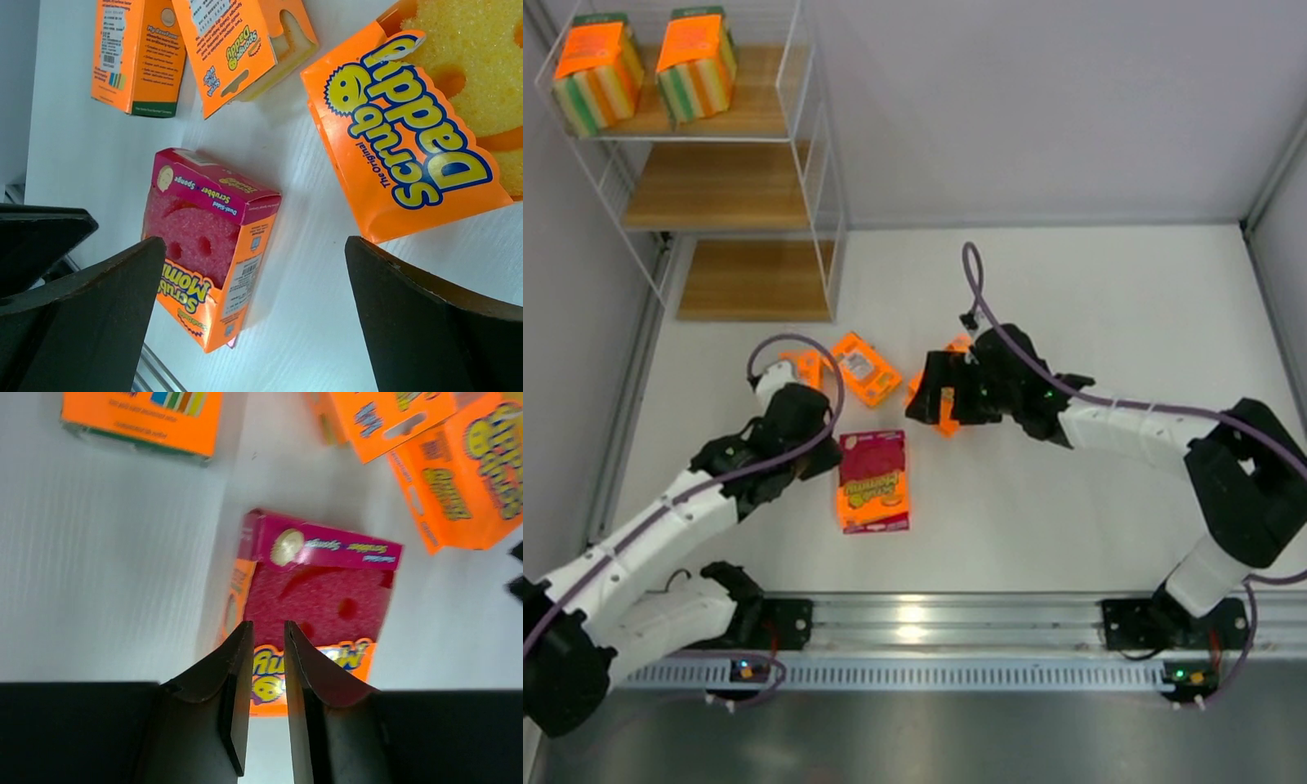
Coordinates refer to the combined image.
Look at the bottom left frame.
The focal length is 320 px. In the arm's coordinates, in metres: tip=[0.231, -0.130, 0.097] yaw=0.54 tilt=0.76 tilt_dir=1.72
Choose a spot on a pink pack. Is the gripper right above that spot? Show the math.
Pink pack: at (315, 600)
Spot straight below the gripper: (242, 607)
Error right in the image ≈ 0.046 m
Error up in the image ≈ 0.001 m
Image right, in the arm's axes = (cos(yaw), sin(yaw)) = (cos(0.54), sin(0.54)) = (0.858, 0.514)
Image up, in the arm's axes = (-sin(yaw), cos(yaw)) = (-0.514, 0.858)
Move = error right · image right + error up · image up = 0.046 · (0.858, 0.514) + 0.001 · (-0.514, 0.858) = (0.039, 0.025) m
Goal = tip + move = (0.231, -0.130) + (0.039, 0.025) = (0.270, -0.105) m
Length of the move = √(0.039² + 0.025²) = 0.046 m
Lined up (within 0.02 m)? 0.046 ≥ 0.02, so no
